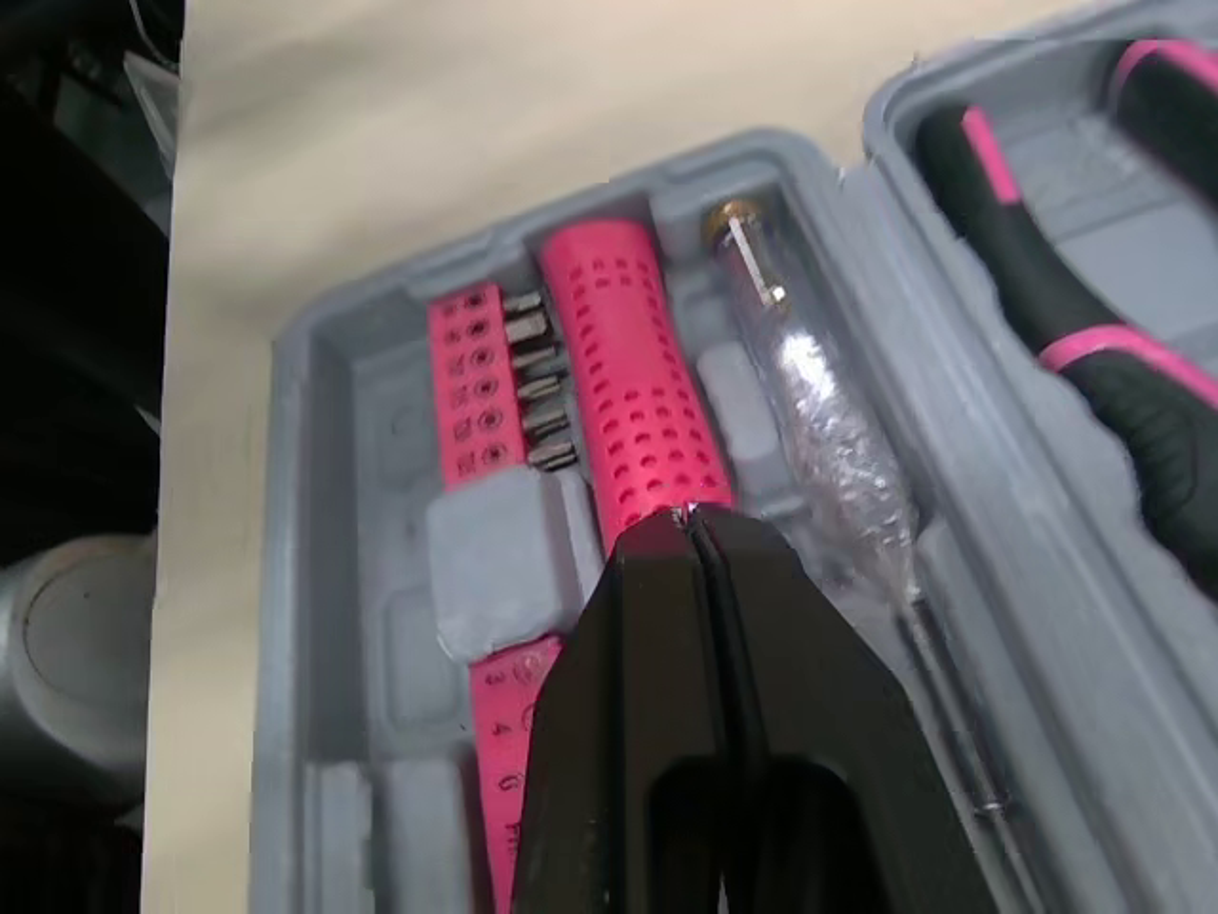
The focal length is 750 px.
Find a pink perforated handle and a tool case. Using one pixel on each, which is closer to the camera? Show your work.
Pink perforated handle: pixel (653, 452), depth ≈ 12.1 cm
Tool case: pixel (1076, 652), depth ≈ 9.3 cm
Comparison: 9.3 < 12.1
Closer to the camera: tool case
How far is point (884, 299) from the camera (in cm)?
12.5
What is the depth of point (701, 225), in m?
0.15
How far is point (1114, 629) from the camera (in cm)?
9.4
